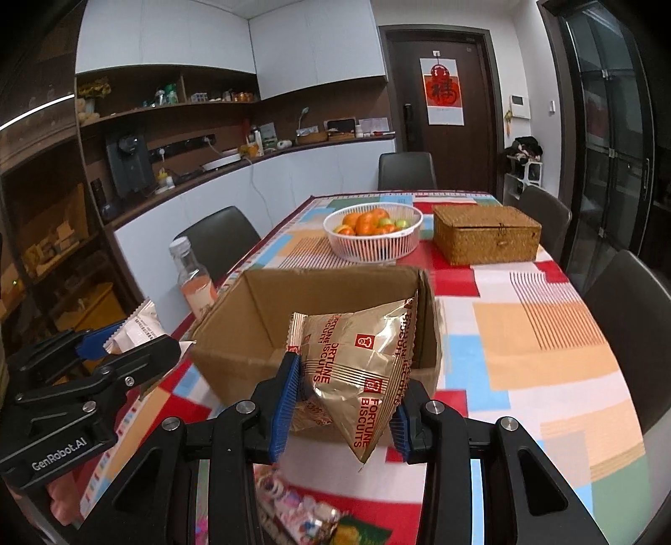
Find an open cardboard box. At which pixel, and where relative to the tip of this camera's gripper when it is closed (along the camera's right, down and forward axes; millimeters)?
[260, 318], offset (-117, 7, 237)

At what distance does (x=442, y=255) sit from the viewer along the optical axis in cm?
58.1

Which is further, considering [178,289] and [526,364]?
[178,289]

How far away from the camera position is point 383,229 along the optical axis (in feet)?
1.909

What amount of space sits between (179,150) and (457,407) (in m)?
1.933

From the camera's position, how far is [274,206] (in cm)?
183.0

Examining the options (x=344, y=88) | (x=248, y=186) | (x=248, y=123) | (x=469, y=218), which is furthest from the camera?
(x=248, y=123)

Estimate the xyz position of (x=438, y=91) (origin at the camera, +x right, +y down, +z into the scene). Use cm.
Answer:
(88.1, -175.8, 167.5)

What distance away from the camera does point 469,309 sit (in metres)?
0.418

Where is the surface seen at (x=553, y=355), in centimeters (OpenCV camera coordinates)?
(33.6, 10.4, 29.2)

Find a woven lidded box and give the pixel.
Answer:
(486, 234)

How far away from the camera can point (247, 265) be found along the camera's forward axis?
26.47 inches

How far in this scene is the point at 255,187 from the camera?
1.578 meters

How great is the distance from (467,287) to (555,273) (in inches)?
10.08

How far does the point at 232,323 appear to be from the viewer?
0.300 meters

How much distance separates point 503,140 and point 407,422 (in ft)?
8.144

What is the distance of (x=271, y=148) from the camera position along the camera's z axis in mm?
1977

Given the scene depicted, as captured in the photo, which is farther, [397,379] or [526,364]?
[526,364]

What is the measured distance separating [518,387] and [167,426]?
14.87 inches
